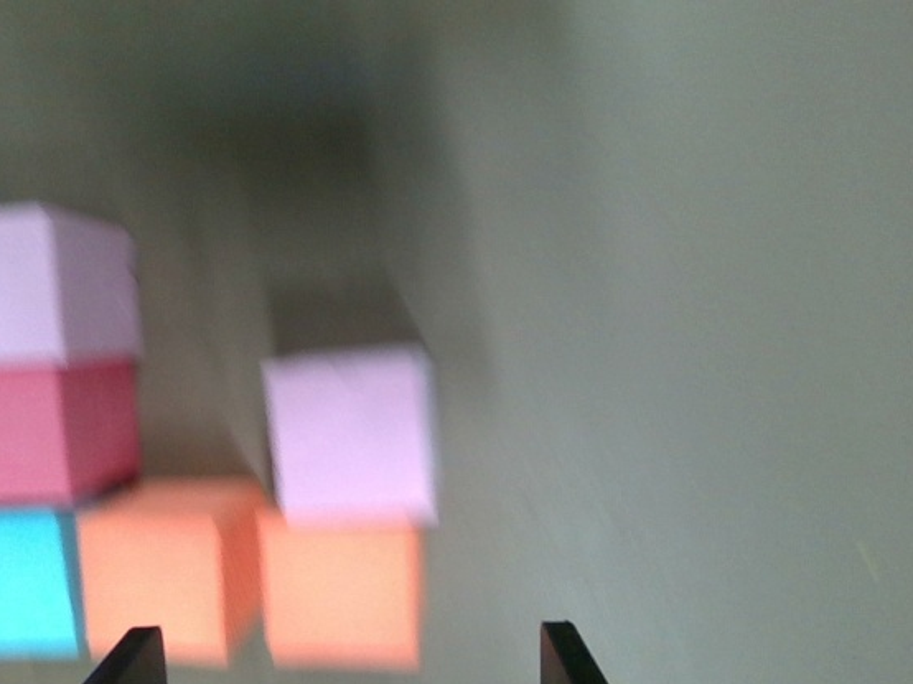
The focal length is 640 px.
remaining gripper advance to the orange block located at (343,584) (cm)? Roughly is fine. 9 cm.
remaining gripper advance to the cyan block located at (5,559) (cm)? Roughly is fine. 10 cm.
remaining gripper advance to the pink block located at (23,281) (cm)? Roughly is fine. 10 cm.
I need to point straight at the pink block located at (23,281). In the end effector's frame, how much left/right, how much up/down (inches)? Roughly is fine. 5 in left, then 4 in up.
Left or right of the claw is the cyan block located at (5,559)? Left.
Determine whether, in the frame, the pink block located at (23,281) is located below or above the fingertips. Above.
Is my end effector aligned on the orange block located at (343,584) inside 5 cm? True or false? True.
